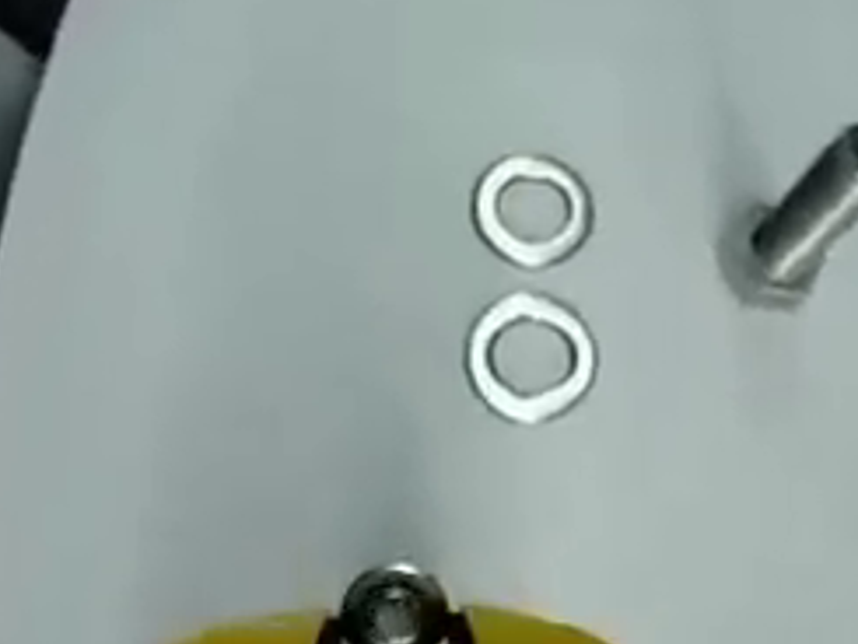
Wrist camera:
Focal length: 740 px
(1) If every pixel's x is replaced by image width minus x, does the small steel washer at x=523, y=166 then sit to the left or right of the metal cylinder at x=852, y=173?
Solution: Right
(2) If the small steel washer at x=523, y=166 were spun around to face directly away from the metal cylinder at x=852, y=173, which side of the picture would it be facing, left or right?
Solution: Left
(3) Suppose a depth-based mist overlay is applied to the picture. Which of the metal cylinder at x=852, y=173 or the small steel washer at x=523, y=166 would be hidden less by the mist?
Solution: The metal cylinder
